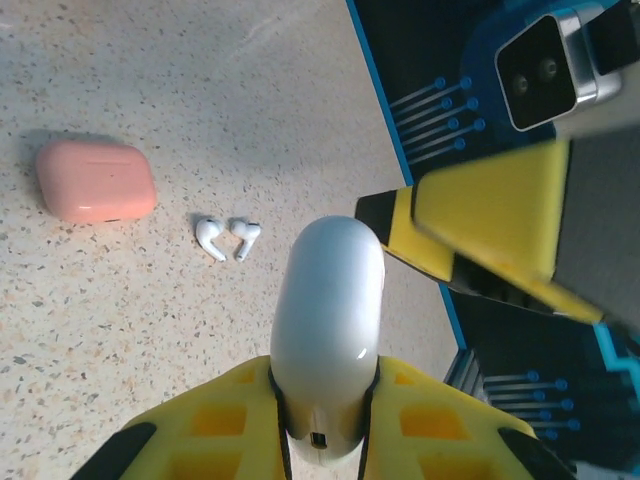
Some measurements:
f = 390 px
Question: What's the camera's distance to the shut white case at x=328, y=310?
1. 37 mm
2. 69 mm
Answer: 2. 69 mm

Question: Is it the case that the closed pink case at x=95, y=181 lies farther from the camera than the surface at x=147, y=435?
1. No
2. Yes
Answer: 2. Yes

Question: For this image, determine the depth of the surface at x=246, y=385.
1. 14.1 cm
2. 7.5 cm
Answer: 2. 7.5 cm

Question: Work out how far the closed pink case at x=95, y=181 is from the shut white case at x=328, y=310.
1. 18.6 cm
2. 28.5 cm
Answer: 1. 18.6 cm

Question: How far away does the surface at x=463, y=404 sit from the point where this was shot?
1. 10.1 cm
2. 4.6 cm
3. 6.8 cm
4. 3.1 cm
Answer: 3. 6.8 cm

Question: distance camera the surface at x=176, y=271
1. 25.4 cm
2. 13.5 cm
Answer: 1. 25.4 cm

